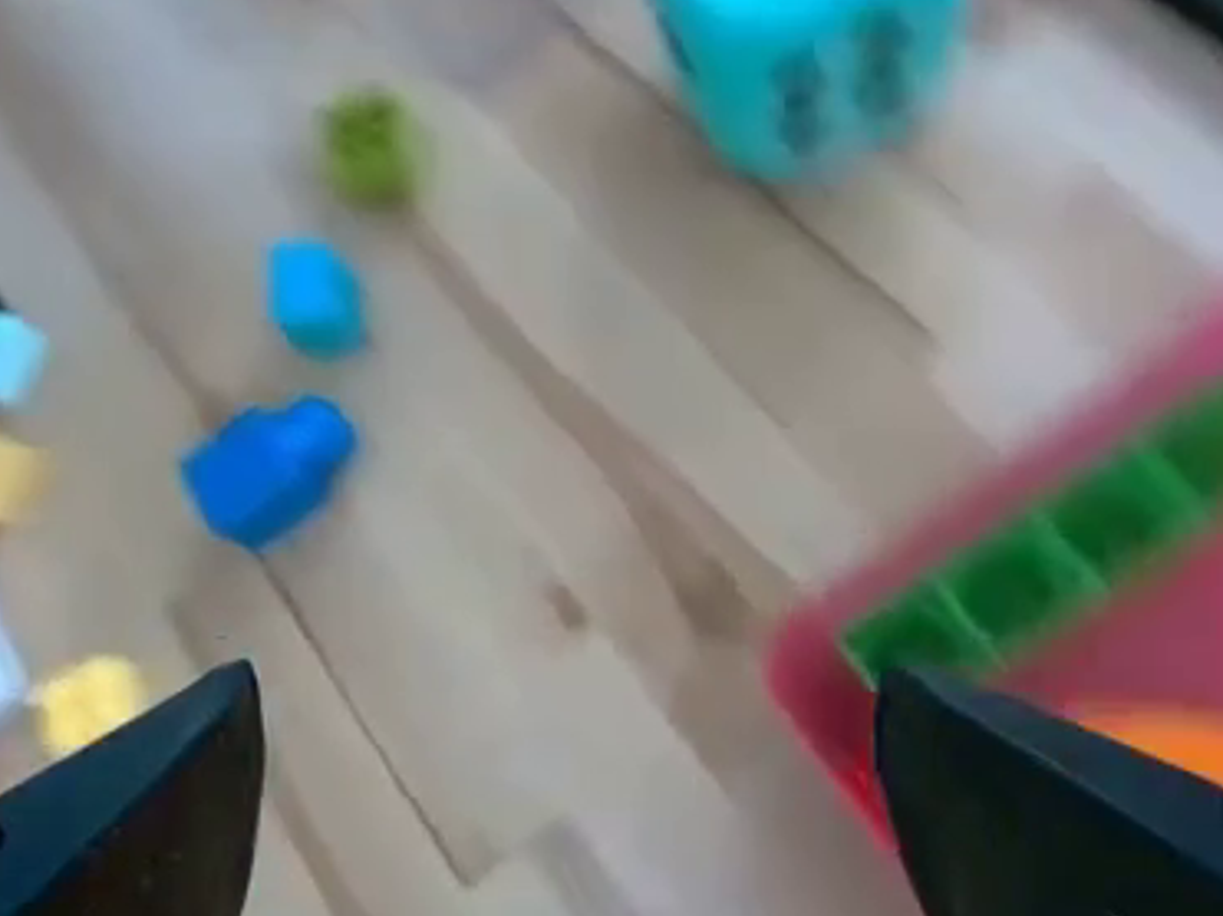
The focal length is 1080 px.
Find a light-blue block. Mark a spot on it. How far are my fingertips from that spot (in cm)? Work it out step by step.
Where the fingertips would meet: at (596, 725), depth ≈ 10.9 cm
Light-blue block: at (809, 34), depth ≈ 30.9 cm
Forward = object depth - fingertip depth = 30.9 - 10.9 = 20.0 cm
Right of the fingertips ≈ 8.1 cm
Down from the fingertips ≈ -16.6 cm
Total distance = √(forward² + right² + down²) = √(20.0² + 8.1² + (-16.6)²) = 27.2 cm
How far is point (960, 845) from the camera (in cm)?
9.0
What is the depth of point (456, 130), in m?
0.428
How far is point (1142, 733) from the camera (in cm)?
26.8
